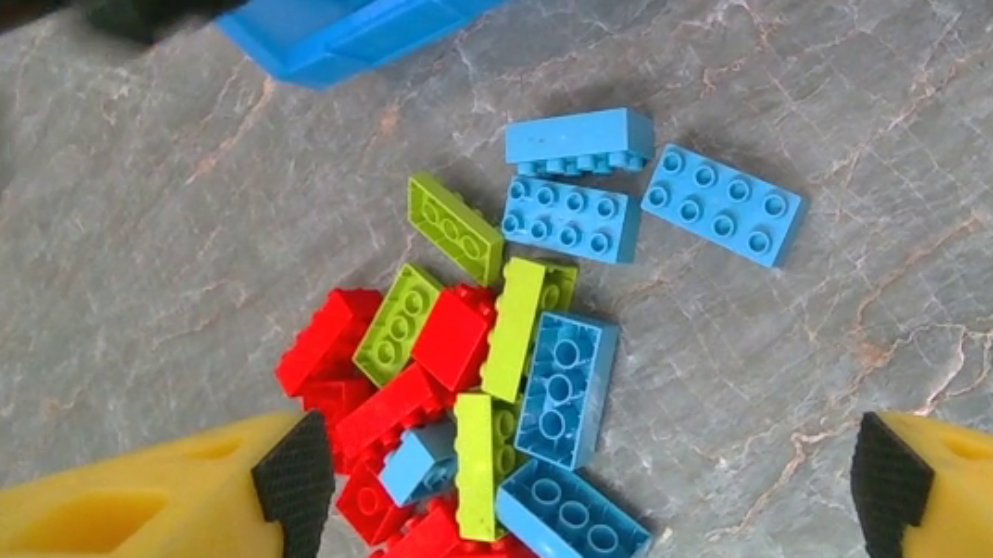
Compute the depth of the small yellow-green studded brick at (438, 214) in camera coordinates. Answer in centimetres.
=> 37.5 centimetres
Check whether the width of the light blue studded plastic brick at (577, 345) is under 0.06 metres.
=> yes
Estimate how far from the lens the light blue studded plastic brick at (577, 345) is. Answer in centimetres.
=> 32.4 centimetres
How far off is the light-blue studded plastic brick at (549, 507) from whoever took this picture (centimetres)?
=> 31.6 centimetres
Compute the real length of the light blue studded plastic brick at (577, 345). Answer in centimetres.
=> 6.6 centimetres
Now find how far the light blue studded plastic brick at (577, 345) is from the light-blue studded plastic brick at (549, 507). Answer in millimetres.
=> 71 millimetres
